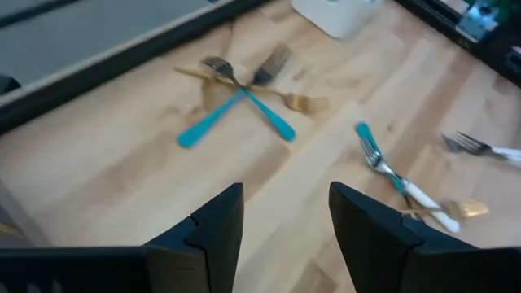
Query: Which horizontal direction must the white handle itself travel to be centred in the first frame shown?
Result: Left.
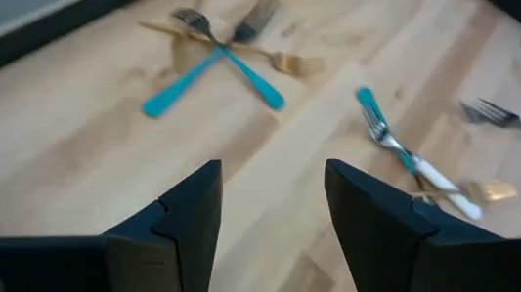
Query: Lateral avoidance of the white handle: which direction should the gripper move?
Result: Left.
